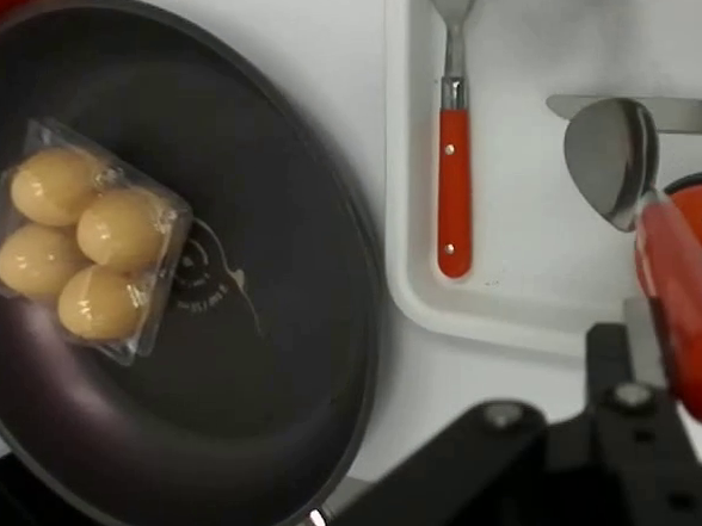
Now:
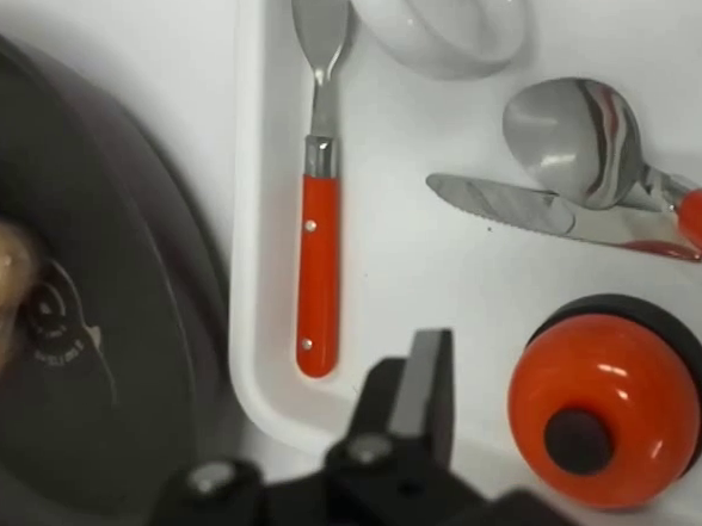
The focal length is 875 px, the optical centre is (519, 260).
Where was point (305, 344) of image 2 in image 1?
[447, 249]
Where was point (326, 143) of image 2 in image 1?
[457, 82]
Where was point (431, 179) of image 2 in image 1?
[550, 100]
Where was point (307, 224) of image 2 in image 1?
[446, 149]
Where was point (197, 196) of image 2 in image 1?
[335, 142]
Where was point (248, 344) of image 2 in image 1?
[400, 254]
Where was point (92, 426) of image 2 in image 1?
[238, 357]
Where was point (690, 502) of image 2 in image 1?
out of view
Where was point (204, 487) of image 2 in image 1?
on the gripper
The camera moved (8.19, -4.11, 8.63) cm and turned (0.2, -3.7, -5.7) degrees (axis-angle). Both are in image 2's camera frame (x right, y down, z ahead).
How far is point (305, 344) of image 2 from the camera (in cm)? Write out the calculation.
Match in image 1: (447, 249)
Lens distortion: small
With the camera's turn undone = (447, 249) rotated by (-0.2, 3.7, 5.7) degrees = (505, 248)
Shift in x = 505 - 305 = 200 px
Pixels from centre = 505 - 519 = -14 px
Depth = (focal length * move right - pixels from centre * move ahead) / shift = (875 * 8.19 - (-14) * 8.63) / 200 = (7166.25 - (-120.82)) / 200 = 7287.07 / 200 = 36.4 cm
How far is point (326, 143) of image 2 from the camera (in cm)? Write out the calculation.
Match in image 1: (457, 82)
Lens distortion: small
With the camera's turn undone = (457, 82) rotated by (-0.2, 3.7, 5.7) degrees = (531, 83)
Shift in x = 531 - 326 = 205 px
Pixels from centre = 531 - 519 = 12 px
Depth = (focal length * move right - pixels from centre * move ahead) / shift = (875 * 8.19 - 12 * 8.63) / 205 = (7166.25 - 103.56) / 205 = 7062.69 / 205 = 34.5 cm
